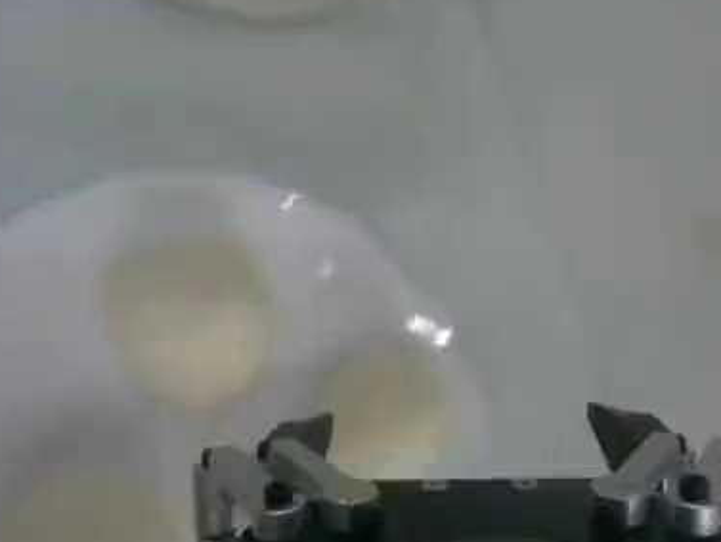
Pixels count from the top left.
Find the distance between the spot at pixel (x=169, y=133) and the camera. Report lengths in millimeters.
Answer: About 371 mm.
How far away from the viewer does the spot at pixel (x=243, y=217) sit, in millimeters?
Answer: About 356 mm.
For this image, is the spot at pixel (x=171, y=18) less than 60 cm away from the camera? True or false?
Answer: True.
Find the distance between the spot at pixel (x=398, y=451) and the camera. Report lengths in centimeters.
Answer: About 37.7 cm.
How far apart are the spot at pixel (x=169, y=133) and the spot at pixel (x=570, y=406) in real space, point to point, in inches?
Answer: About 14.3 in.
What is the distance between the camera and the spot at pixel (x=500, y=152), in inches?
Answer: About 22.3 in.
